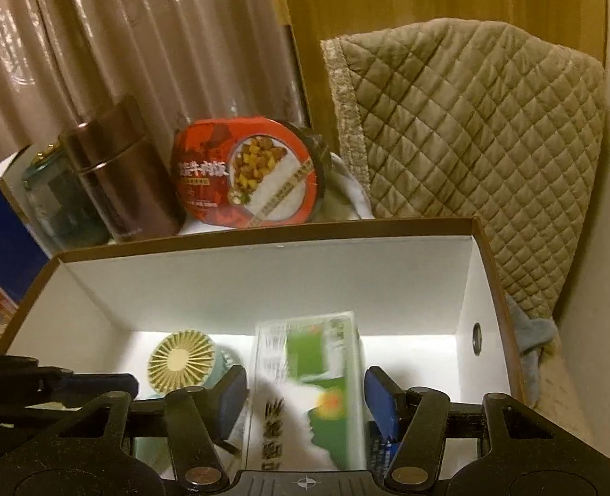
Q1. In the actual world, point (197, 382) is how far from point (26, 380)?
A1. 13.2 cm.

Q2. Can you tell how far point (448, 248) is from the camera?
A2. 20.0 cm.

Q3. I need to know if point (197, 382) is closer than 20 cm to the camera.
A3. No.

